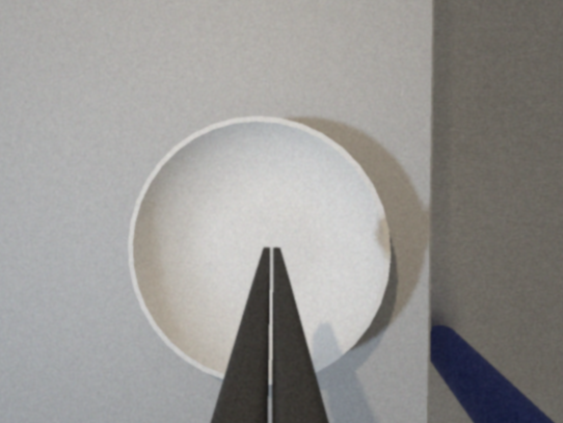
Determine whether the point at (465, 109) or the point at (76, 348) is closer to the camera.
Answer: the point at (76, 348)
Determine whether the point at (367, 161) or the point at (32, 137) is closer to the camera.
Answer: the point at (367, 161)
Measure the point at (367, 161) to the bowl seen at (243, 212), straight line. Measure in cm.
Answer: approx. 9.0 centimeters
Estimate, in the real 3D scene, the distance from the point at (76, 348) to the point at (32, 137). Measure in cm.
Answer: approx. 16.3 centimeters
Please tell me whether the point at (300, 165) or the point at (102, 246) is farther from the camera.
Answer: the point at (102, 246)
Range to the point at (167, 121) in cm?
Answer: approx. 23.8 centimeters
Give me the depth of the bowl seen at (243, 212). Measure in cm.
Answer: approx. 22.6 centimeters
What's the distance between the point at (102, 246) and the point at (300, 165) in cm?
Answer: approx. 15.8 centimeters
